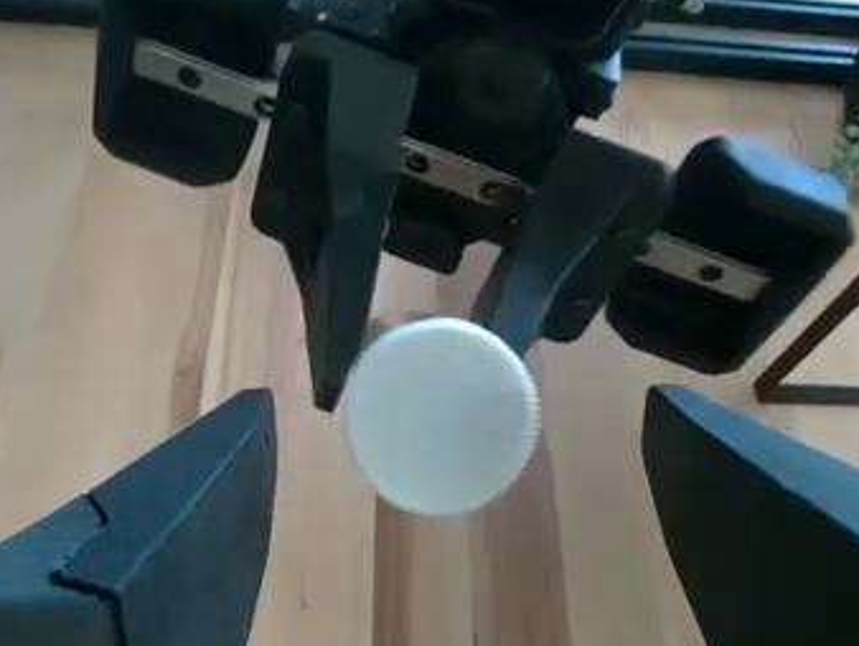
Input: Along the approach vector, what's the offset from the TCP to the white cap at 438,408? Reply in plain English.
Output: 0.6cm more.
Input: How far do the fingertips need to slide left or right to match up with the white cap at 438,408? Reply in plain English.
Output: Approximately 0.5cm left.
